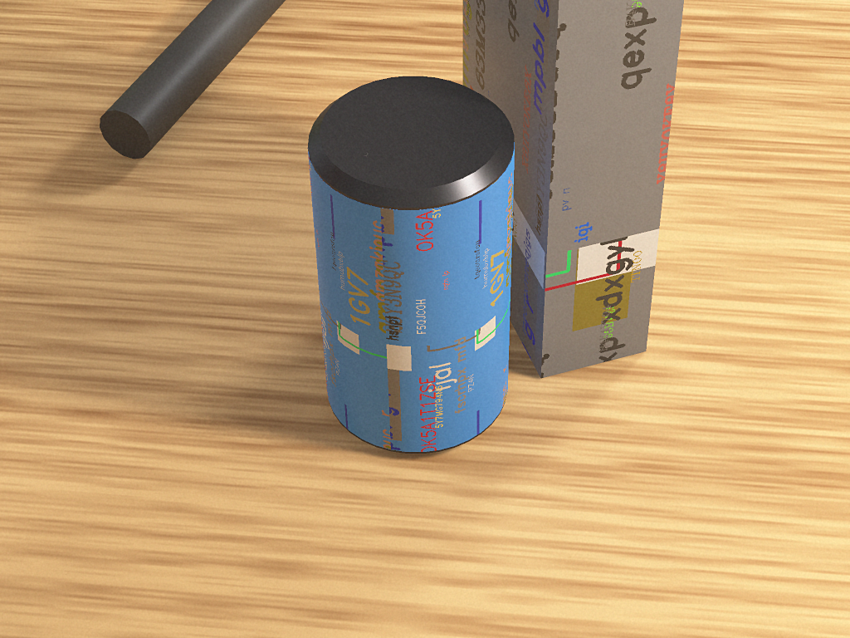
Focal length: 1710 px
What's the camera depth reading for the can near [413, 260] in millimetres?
539
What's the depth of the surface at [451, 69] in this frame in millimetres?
772
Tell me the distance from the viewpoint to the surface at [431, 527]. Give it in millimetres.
585
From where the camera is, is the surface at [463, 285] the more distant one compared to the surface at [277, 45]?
no
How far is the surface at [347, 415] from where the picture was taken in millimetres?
605
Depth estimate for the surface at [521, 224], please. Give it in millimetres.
610
